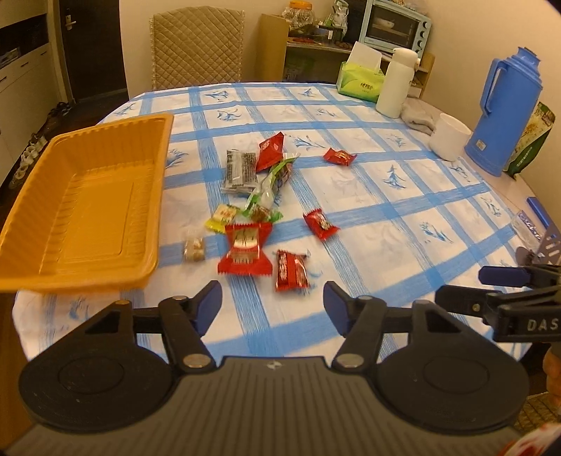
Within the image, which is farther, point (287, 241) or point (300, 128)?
point (300, 128)

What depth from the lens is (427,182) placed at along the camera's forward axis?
1.347 feet

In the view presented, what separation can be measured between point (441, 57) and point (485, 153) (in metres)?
0.992

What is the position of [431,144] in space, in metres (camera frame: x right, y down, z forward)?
(0.352, -0.173, 0.492)

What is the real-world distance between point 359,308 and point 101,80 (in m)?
3.323

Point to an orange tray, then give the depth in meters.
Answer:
(88, 210), 0.292 meters

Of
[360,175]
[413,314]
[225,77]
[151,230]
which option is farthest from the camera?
[225,77]

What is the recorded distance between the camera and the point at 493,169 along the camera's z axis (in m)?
0.486

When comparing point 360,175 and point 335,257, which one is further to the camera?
point 360,175

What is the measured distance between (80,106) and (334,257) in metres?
3.229

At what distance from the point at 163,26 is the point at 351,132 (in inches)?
38.82

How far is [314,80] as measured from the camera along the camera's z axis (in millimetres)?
1383

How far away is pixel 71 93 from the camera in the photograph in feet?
6.811

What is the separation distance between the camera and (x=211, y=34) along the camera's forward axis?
93.7 centimetres

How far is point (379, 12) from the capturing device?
0.913m

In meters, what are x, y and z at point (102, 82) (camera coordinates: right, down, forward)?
(-1.965, -1.596, 2.191)

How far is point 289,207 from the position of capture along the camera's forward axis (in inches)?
13.02

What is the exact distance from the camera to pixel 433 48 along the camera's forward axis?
1.035m
